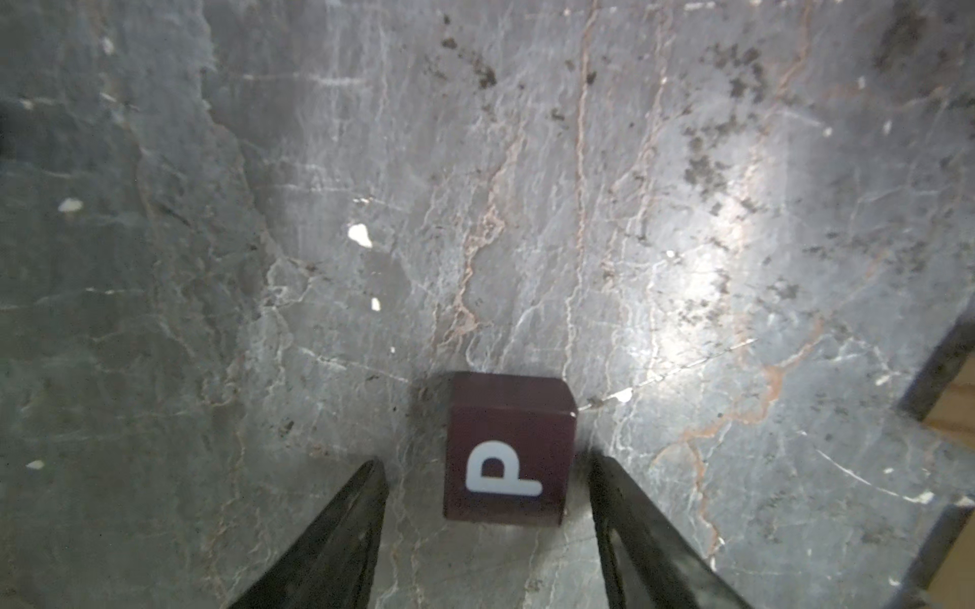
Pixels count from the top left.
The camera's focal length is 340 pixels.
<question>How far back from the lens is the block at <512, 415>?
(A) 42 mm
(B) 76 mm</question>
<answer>(B) 76 mm</answer>
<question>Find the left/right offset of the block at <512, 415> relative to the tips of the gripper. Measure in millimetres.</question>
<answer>6 mm right</answer>
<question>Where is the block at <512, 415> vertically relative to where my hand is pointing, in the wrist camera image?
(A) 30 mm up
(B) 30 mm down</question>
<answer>(A) 30 mm up</answer>
